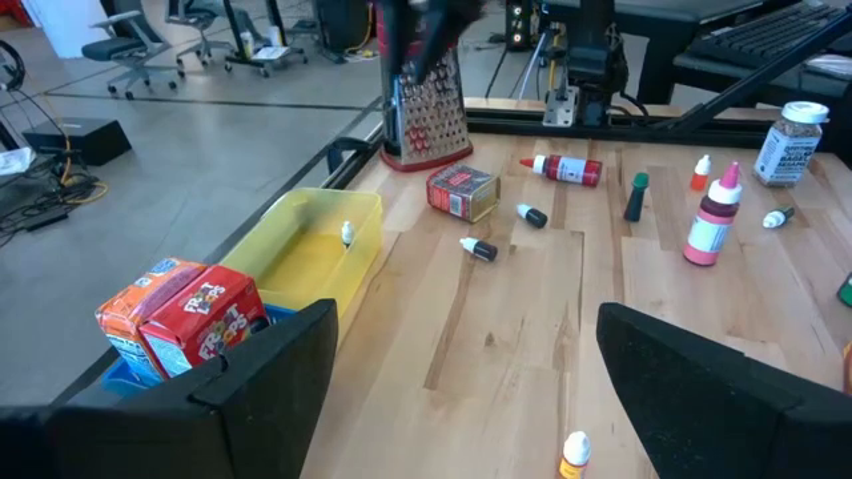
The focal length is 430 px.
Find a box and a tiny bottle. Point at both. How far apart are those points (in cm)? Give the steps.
Box: at (211, 314), depth ≈ 30.4 cm
Tiny bottle: at (720, 204), depth ≈ 38.8 cm
Difference in the image plane ≈ 42.8 cm
Depth difference = 38.8 - 30.4 = 8.4 cm
Total distance = sqrt(difference in the image plane^2 + depth difference^2) = sqrt(42.8^2 + 8.4^2) = 43.6 cm
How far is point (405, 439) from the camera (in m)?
0.33
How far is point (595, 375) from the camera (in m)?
0.35
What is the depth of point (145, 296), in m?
0.32
